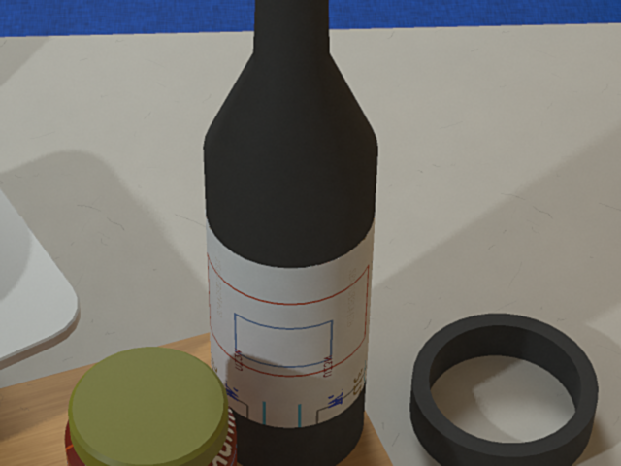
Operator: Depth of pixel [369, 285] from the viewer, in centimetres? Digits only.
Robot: 85.0
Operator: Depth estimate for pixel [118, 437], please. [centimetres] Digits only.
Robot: 77.2
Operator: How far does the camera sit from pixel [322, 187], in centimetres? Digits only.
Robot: 77.6
